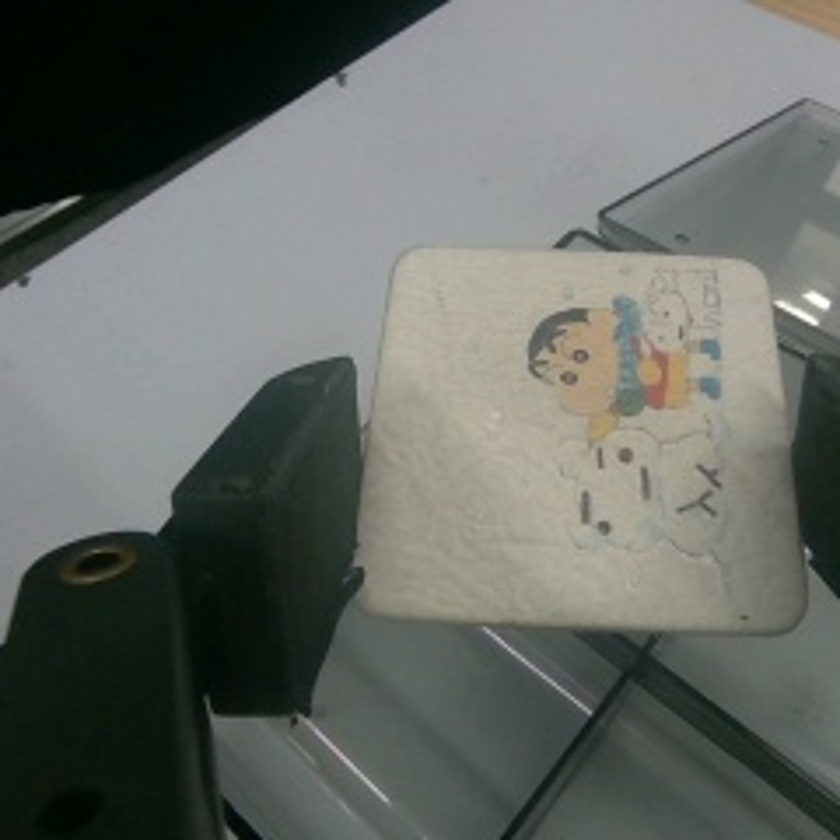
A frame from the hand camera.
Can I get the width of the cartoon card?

approximately 5.2 cm

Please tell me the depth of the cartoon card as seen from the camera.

approximately 9.1 cm

